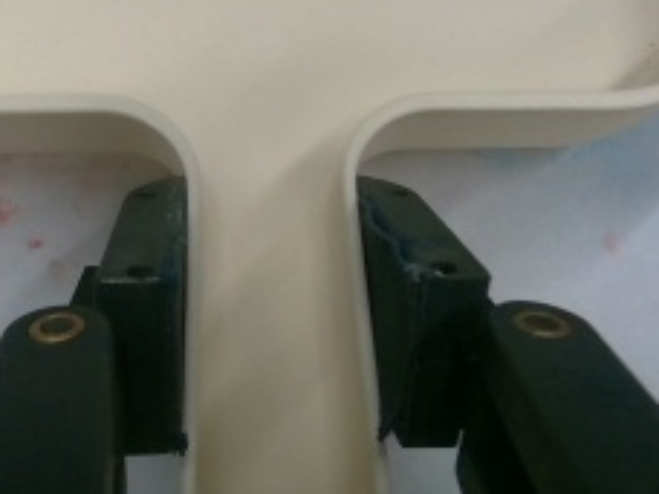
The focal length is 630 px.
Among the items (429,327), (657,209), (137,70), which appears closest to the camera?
(429,327)

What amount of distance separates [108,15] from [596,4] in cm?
9.1

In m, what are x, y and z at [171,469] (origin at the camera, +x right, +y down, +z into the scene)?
(-0.028, 0.039, 0.106)

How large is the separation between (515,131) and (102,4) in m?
0.076

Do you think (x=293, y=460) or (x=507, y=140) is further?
(x=507, y=140)

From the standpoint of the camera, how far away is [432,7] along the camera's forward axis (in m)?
0.125

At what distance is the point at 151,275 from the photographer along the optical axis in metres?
0.065

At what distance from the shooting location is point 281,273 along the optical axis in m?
0.100

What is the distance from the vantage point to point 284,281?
99mm

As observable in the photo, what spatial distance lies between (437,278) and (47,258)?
80 millimetres

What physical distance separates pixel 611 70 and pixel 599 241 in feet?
0.107

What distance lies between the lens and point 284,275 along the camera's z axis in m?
0.099

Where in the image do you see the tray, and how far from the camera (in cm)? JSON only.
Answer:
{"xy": [258, 24], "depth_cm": 11.8}

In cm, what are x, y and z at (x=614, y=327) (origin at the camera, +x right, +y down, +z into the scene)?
(5.4, 1.6, 13.0)

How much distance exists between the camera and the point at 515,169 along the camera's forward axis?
13.5cm

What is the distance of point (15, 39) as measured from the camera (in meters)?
0.106

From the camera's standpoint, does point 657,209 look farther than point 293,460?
Yes

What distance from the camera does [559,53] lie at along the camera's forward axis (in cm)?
12.4
